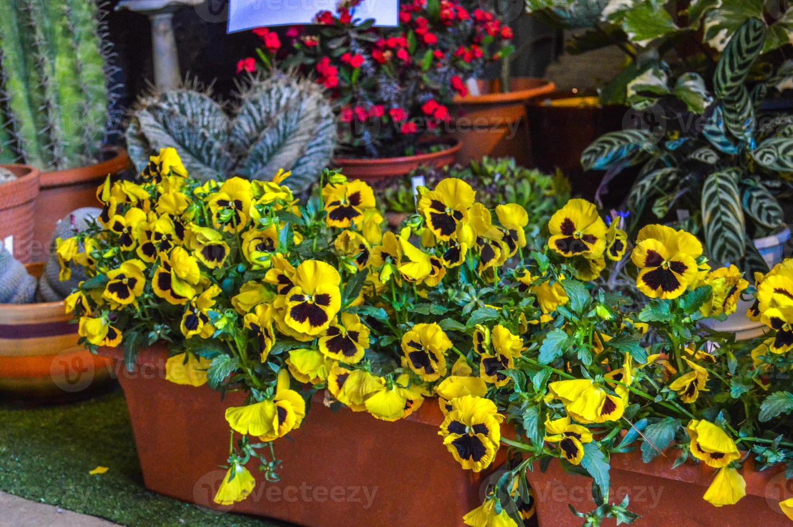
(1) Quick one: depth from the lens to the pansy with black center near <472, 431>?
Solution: Roughly 0.93 metres.
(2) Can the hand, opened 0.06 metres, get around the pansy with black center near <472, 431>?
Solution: yes
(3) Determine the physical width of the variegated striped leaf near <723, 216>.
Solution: Somewhere near 0.05 metres.
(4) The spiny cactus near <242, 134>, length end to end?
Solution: I make the spiny cactus near <242, 134> about 0.25 metres.
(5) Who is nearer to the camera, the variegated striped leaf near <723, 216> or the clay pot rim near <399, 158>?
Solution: The nearer one is the variegated striped leaf.
